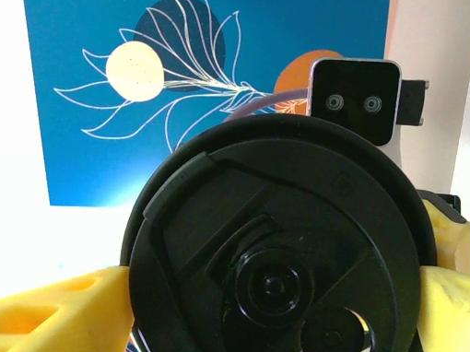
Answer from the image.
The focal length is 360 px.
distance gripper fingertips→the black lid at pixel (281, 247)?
Close to 1.5cm.
